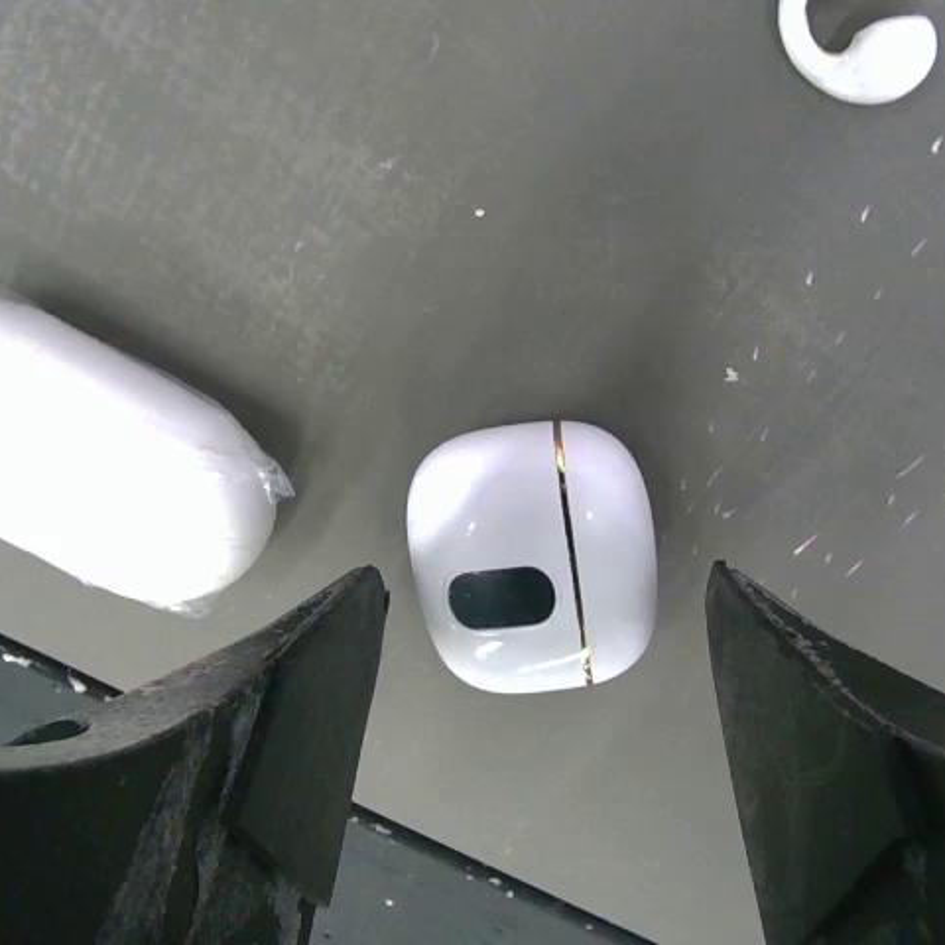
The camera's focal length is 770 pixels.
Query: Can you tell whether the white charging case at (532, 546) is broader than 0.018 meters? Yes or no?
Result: yes
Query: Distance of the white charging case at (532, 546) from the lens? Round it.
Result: about 0.14 meters
